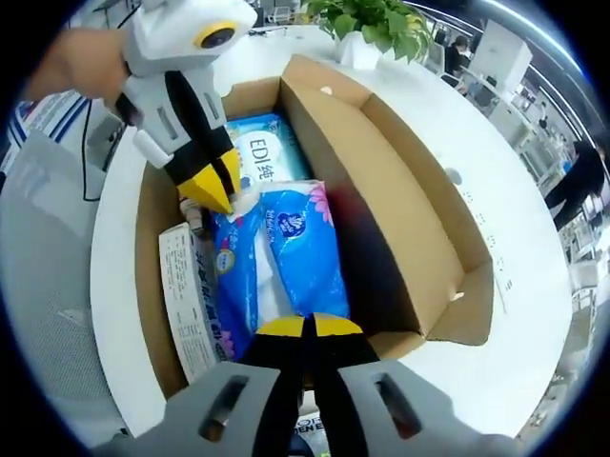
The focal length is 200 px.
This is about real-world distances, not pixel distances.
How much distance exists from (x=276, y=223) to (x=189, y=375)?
0.120 m

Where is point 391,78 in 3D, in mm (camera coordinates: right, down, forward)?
(258, -445, 447)

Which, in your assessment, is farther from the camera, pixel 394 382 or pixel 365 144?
pixel 365 144

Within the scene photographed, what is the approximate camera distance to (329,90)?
243 mm

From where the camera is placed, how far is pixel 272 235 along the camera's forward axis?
12.4 centimetres

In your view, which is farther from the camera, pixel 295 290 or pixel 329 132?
pixel 329 132

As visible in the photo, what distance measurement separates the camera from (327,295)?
0.396ft

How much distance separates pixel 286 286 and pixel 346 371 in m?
0.067

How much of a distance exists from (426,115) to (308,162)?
0.377m

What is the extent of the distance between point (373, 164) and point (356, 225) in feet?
0.227

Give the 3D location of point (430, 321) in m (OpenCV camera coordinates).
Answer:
(0.075, 0.058, 0.095)

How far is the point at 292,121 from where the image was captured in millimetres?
207

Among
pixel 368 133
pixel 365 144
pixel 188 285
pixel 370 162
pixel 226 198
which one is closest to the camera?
pixel 188 285

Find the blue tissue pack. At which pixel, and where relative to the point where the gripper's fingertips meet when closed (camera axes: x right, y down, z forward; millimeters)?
[295,248], offset (-17, -42, -8)

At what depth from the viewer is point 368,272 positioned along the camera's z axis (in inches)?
5.11

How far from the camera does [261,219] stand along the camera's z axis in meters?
0.135

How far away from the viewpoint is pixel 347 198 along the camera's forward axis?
137mm

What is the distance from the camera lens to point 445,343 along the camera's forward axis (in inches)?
6.18
